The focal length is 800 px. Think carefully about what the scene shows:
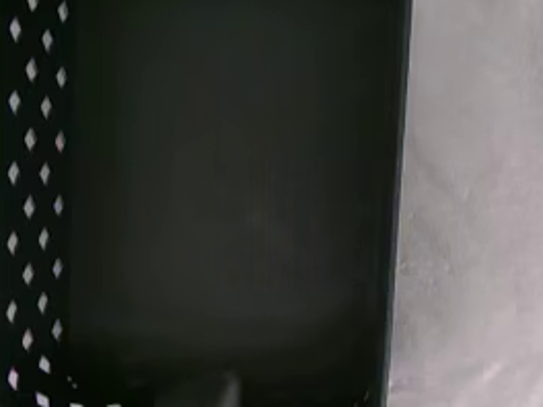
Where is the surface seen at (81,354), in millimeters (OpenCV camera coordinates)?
(-76, 61, 321)

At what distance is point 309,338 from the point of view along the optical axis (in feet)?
1.008

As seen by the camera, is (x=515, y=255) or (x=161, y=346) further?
(x=161, y=346)

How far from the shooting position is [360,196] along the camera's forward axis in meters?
0.302

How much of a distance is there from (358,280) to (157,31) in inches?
4.82

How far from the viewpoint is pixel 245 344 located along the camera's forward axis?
0.312 metres

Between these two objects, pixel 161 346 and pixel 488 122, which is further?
pixel 161 346

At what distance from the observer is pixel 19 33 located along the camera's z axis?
283mm

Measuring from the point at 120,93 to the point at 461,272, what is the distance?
148 millimetres

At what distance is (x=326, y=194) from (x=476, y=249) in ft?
0.199

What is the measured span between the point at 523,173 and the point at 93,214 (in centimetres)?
16.7

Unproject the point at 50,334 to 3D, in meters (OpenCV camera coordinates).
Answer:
(-0.084, 0.051, 0.310)

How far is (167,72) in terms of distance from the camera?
31.4 cm

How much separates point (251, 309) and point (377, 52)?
10.9 centimetres

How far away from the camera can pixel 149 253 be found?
31.8 centimetres

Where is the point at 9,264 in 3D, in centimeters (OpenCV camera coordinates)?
(-9.0, 2.1, 28.1)

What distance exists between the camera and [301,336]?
308 millimetres

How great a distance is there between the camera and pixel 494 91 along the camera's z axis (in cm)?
29.3

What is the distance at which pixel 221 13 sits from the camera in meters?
0.310

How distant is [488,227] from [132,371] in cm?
15.1
